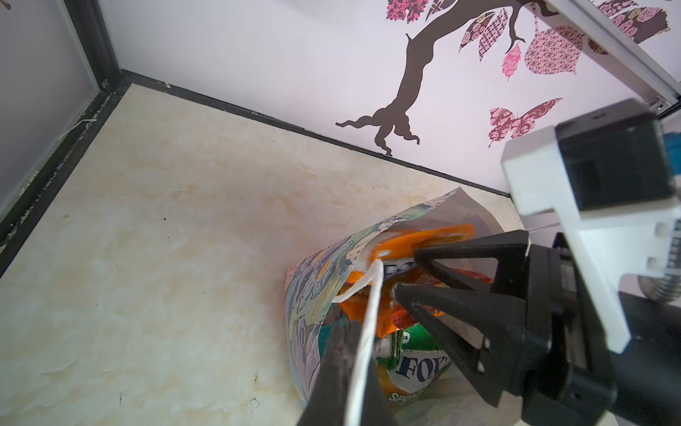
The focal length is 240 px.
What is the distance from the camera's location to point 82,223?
31.9 centimetres

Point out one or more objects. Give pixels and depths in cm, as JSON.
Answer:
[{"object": "orange-and-white packet", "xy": [424, 240], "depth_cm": 21.5}]

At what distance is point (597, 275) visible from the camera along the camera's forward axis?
0.10m

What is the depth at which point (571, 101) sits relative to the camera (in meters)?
0.62

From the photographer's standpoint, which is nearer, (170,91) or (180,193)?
(180,193)

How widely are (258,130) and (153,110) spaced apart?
0.19m

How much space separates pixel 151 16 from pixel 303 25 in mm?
258

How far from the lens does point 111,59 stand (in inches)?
17.18

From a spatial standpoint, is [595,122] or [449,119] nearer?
[595,122]

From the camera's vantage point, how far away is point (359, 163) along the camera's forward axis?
2.005 ft

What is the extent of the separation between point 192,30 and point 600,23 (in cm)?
74.4

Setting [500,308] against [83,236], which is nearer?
[500,308]

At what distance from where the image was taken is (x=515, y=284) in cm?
16.8

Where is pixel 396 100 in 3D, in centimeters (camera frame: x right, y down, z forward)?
(12.6, -23.2, 58.0)

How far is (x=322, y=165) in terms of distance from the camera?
1.813 feet

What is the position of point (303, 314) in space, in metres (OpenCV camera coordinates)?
(-0.033, 0.084, 0.191)

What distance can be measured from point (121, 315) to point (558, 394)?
0.42 m

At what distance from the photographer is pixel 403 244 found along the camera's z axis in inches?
8.11
